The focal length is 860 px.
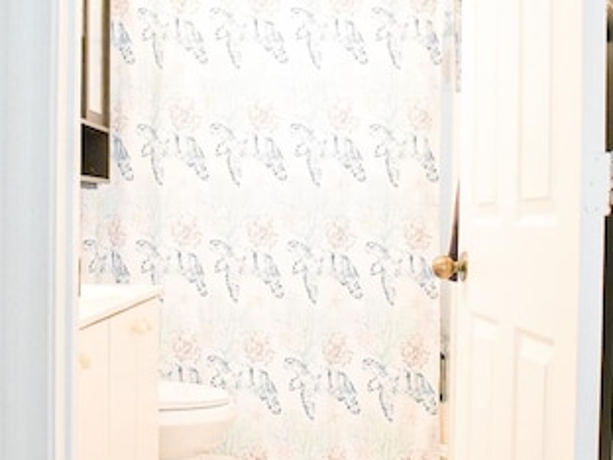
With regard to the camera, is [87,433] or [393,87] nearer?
[87,433]

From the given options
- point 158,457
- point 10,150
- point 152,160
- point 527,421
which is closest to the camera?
point 10,150

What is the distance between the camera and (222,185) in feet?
10.3

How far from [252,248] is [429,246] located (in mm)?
642

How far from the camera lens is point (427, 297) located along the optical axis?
10.4 ft

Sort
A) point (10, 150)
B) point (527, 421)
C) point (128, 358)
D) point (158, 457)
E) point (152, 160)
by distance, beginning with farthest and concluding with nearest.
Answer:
point (152, 160), point (158, 457), point (128, 358), point (527, 421), point (10, 150)

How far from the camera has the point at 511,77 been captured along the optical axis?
1.62 meters

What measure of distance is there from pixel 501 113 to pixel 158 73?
1.75 metres

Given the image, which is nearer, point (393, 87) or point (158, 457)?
point (158, 457)

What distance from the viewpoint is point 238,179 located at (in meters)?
3.14

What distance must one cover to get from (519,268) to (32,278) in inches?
33.9

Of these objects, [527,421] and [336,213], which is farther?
[336,213]

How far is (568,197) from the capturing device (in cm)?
130

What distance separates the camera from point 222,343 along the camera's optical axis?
10.3 feet

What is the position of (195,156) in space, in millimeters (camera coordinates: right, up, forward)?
(-406, 268, 3129)

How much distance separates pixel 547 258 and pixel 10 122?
0.84 metres

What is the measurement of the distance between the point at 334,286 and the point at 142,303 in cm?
100

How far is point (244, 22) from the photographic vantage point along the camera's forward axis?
10.4 ft

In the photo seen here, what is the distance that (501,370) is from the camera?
1620 mm

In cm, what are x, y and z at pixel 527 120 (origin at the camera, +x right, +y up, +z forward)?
(38, 19, 153)

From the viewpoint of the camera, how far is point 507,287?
1584 millimetres

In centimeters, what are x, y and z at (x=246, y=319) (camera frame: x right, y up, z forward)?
(-22, -33, 316)

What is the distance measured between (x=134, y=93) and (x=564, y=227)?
2117 millimetres
